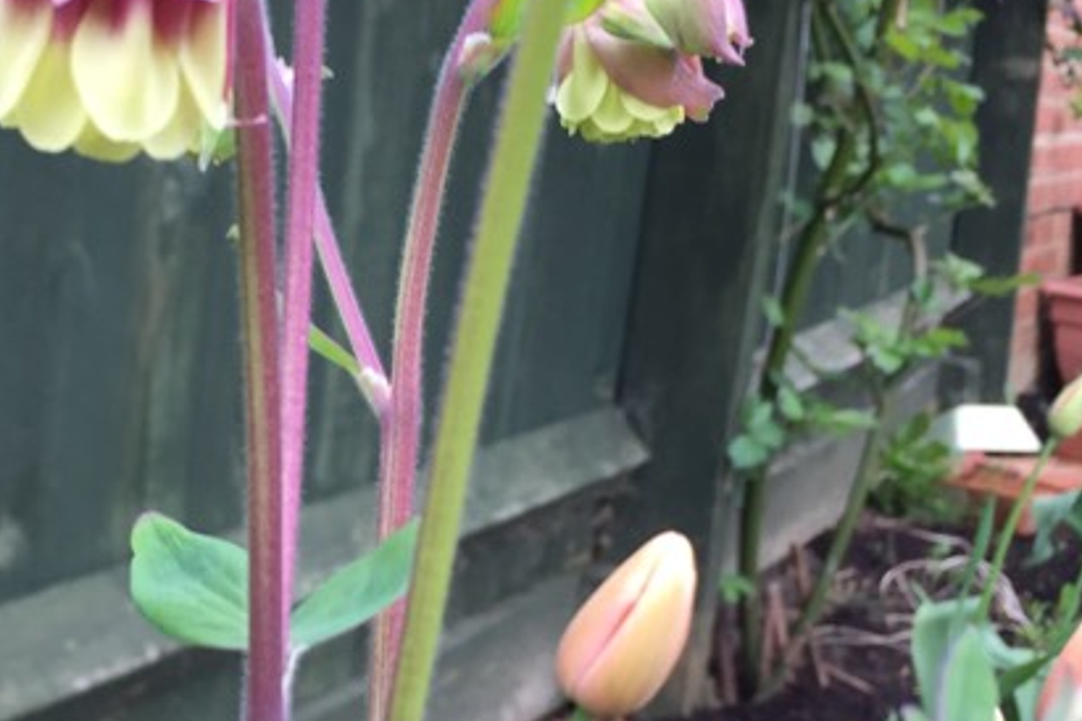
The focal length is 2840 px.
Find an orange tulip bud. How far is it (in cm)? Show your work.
Position in the image: (630, 630)
Edges: (583, 709), (685, 538)
Apparent size = sqrt((685 - 583)**2 + (709 - 538)**2) = 199 px
Physical size ~ 5.4 cm
Depth = focal length * physical size / apparent size = 2840 * 5.4 / 199 = 77.1 cm
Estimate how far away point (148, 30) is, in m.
0.567
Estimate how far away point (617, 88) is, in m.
0.684
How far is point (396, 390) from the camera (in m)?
0.691
